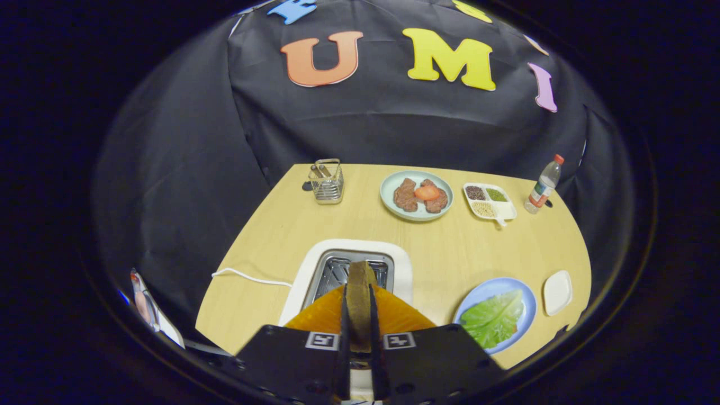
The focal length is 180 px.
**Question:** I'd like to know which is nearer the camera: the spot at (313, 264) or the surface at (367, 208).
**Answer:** spot at (313, 264)

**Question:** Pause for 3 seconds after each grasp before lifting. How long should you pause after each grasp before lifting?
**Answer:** I should pause for 3 seconds after each grasp.

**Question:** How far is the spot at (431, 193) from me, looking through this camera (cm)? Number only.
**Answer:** 46.2

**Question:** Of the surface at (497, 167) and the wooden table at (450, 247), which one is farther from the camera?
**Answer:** surface at (497, 167)

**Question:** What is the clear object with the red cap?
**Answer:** A plastic bottle.

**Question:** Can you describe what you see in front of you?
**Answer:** I see a light wooden table with plates of food, a sectioned dish of small items, a bottle, a wire basket and a white appliance with a metal tray, with colorful letters on a black cloth behind it.

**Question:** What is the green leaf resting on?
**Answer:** The green leaf is resting on a blue plate.

